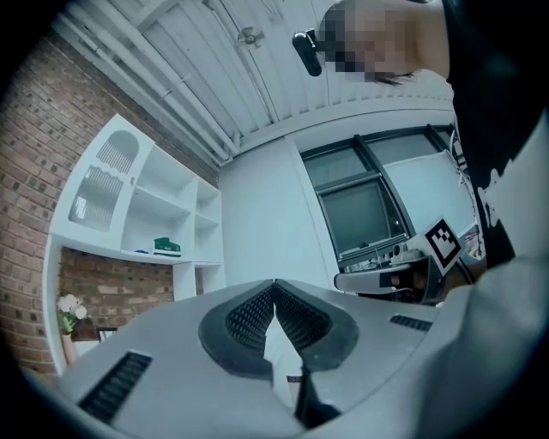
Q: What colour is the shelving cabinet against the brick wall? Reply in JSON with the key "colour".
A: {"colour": "white"}
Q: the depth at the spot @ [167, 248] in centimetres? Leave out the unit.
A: 56.2
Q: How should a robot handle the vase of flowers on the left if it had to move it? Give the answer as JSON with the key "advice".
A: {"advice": "Grip the vase gently around its body, keep it upright, and avoid squeezing or knocking the blooms."}
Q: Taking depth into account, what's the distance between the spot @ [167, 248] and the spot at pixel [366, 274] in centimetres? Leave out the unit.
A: 81.1
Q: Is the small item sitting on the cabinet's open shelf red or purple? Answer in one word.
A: Green
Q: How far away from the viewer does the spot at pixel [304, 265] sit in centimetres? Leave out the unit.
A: 103.1
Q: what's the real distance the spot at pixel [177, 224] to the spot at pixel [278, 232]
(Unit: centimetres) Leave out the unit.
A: 83.5
